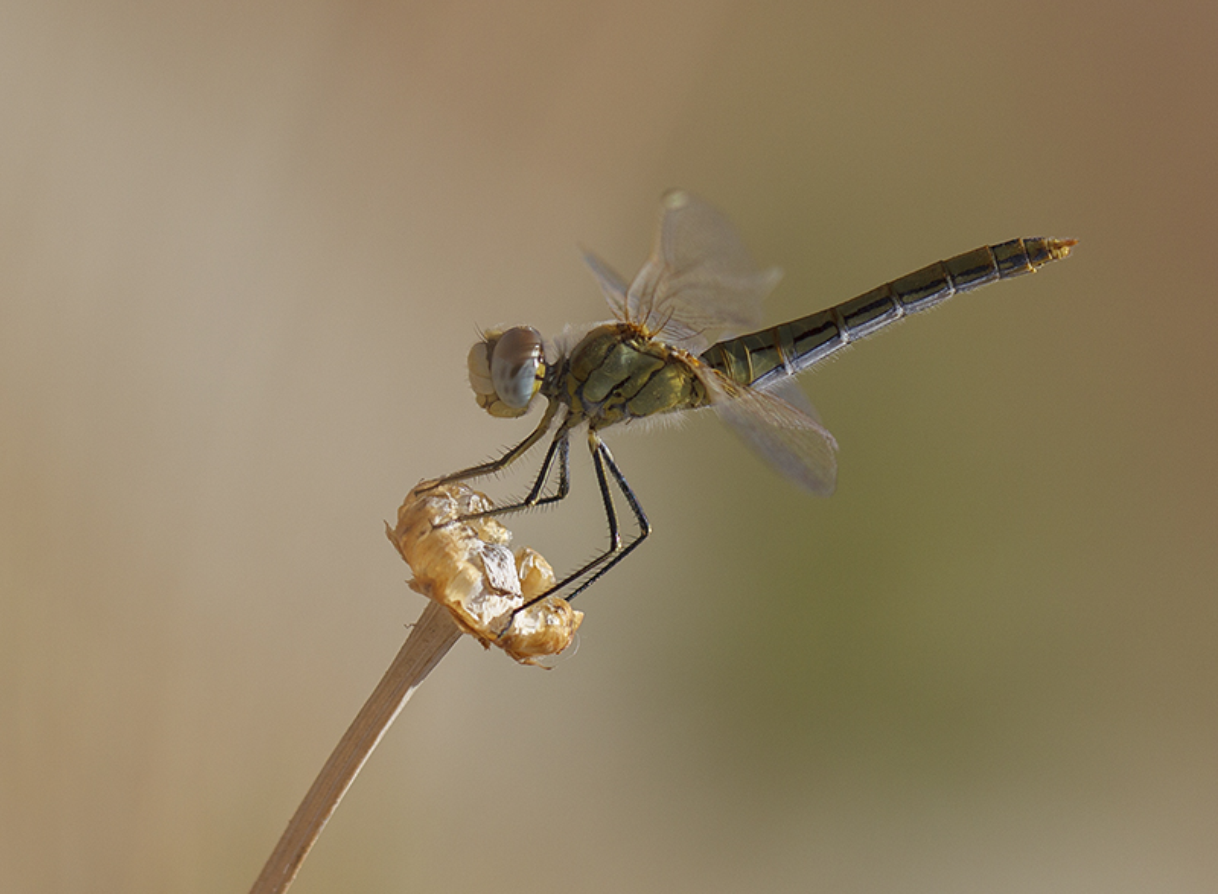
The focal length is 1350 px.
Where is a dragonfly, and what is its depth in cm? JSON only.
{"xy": [698, 360], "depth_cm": 6.2}
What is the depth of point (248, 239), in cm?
8.8
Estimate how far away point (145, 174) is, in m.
0.081
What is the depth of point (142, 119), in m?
0.081
